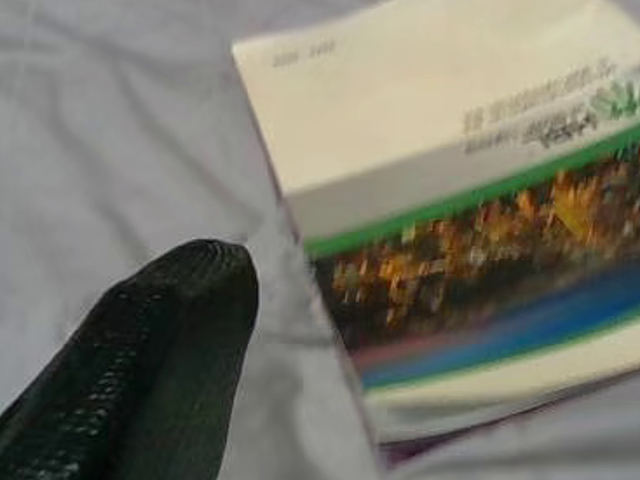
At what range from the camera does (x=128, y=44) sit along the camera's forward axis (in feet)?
1.39

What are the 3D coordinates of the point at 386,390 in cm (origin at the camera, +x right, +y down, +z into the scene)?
(2.2, 5.0, 23.5)

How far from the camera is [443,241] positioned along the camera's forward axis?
0.28 metres

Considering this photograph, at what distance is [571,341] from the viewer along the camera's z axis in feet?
0.78

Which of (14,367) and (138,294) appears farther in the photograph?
(14,367)

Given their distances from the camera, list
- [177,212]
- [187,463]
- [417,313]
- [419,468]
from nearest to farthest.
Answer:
[187,463] → [419,468] → [417,313] → [177,212]

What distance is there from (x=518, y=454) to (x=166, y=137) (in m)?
0.24

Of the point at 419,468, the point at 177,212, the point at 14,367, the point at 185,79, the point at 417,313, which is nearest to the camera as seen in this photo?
the point at 419,468

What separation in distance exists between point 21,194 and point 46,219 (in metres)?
0.02

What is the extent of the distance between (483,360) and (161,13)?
1.022ft

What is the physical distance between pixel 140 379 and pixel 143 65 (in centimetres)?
36.9

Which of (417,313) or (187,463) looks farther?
(417,313)

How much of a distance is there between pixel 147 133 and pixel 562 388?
9.71 inches

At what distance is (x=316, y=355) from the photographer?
0.815ft

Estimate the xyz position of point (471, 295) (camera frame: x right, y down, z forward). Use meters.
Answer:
(0.057, 0.021, 0.259)

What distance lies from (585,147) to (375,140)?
0.321ft

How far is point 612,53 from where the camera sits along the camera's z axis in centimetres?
32.9

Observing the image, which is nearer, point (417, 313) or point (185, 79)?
point (417, 313)

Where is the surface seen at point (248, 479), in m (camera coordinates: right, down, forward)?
(-0.020, 0.069, 0.209)

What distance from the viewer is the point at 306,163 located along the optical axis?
0.33 meters

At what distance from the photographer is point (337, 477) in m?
0.22

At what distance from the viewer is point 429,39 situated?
1.255 ft

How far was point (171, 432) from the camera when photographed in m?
0.07
